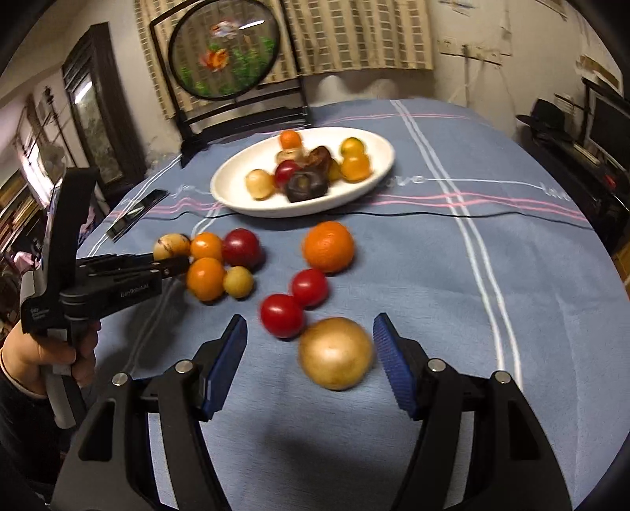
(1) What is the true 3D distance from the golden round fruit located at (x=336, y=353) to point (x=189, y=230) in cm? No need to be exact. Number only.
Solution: 26
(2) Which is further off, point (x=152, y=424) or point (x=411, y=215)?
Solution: point (x=411, y=215)
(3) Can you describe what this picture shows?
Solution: Your black gripper is open over a table with a blue cloth, where colourful round fruits and vegetables lie near a white plate holding more of them, while a hand holds another gripper device on the left.
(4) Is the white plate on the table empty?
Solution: No, the white plate has several round fruits or vegetables on it.
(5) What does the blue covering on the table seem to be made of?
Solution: Woven fabric
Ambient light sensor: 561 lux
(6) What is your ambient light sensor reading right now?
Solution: My ambient light sensor reads 561 lux.
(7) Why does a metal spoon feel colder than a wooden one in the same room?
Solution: Metal conducts heat away from your skin faster than wood does, so it feels colder.
